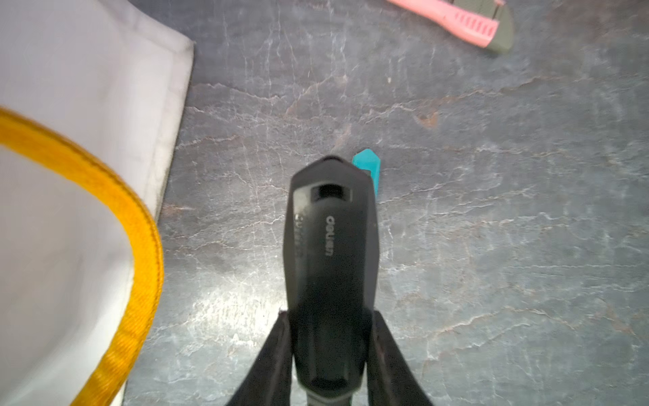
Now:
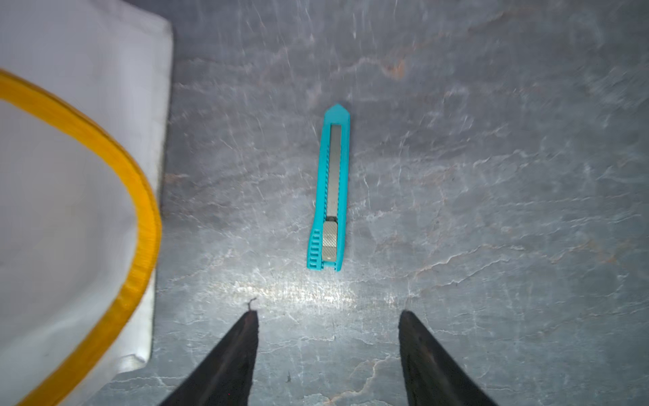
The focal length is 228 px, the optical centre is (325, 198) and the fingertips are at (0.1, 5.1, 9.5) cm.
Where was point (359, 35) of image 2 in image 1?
[394, 81]
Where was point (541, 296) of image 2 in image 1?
[560, 364]
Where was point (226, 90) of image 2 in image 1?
[246, 120]
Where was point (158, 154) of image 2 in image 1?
[160, 182]
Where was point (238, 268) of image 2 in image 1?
[239, 319]
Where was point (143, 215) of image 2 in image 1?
[143, 267]
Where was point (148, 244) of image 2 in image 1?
[144, 303]
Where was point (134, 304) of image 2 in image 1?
[118, 384]
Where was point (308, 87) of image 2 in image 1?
[336, 127]
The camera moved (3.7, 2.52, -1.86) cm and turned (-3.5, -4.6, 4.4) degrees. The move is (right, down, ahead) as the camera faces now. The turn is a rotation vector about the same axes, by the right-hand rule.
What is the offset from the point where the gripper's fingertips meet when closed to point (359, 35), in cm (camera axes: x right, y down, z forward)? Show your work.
Same point in image 1: (394, 81)
Lens distortion: small
With the camera's turn undone = (394, 81) rotated by (3.5, 4.6, -4.4) degrees = (407, 53)
Disparity in x = 407 − 359 = 48 px
Pixels from centre = 407 − 325 = 82 px
Depth = (focal length × move right − pixels from centre × move ahead) ÷ disparity = (228 × 3.7 − 82 × (-1.86)) ÷ 48 = (843.6 − (-152.52)) ÷ 48 = 996.12 ÷ 48 = 20.8 cm
Right of the camera ≈ 3.1 cm
Down from the camera ≈ -13.9 cm
From the fingertips = (right, down, depth) − fingertips = (3.1, -13.9, 20.8) − (0.1, 5.1, 9.5) = (3.0, -19.0, 11.3) cm
Would closing now pinch that exact spot? no
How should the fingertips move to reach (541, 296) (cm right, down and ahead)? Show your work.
Same point in image 1: (560, 364)
Lens distortion: small
With the camera's turn undone = (560, 364) rotated by (3.5, 4.6, -4.4) degrees = (603, 338)
Disparity in x = 603 − 541 = 62 px
Pixels from centre = 603 − 325 = 278 px
Depth = (focal length × move right − pixels from centre × move ahead) ÷ disparity = (228 × 3.7 − 278 × (-1.86)) ÷ 62 = (843.6 − (-517.08)) ÷ 62 = 1360.68 ÷ 62 = 21.9 cm
Right of the camera ≈ 20.8 cm
Down from the camera ≈ 8.8 cm
From the fingertips = (right, down, depth) − fingertips = (20.8, 8.8, 21.9) − (0.1, 5.1, 9.5) = (20.7, 3.7, 12.4) cm
Would closing now pinch that exact spot? no
